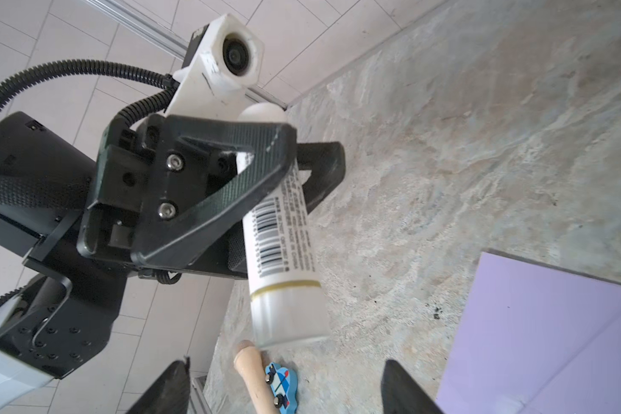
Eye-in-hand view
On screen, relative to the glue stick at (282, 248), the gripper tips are lower.
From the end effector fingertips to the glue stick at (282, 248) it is 0.040 meters.
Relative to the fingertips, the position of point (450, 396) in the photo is lower.
